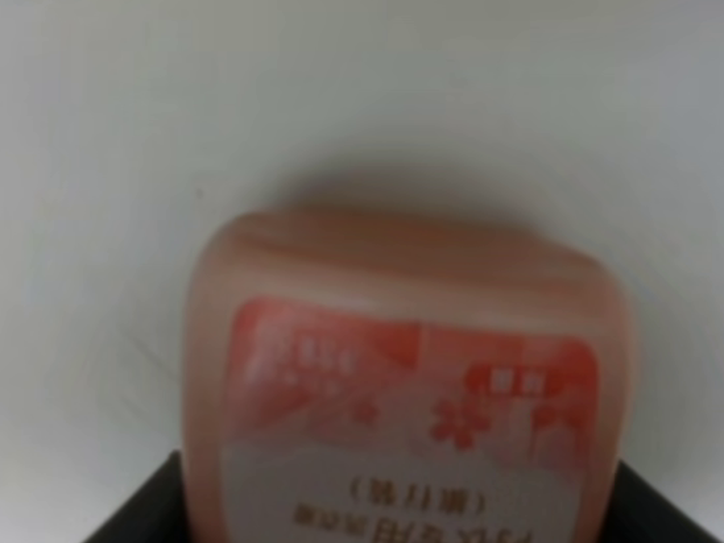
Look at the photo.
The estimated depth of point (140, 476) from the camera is 13.2 centimeters.
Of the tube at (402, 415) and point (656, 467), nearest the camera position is the tube at (402, 415).
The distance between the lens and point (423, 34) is 11.9 centimeters.
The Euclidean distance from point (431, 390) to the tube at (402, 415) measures 0.5 centimeters.
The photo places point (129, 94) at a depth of 12.0 centimeters.
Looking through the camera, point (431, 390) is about 9.3 centimeters away.
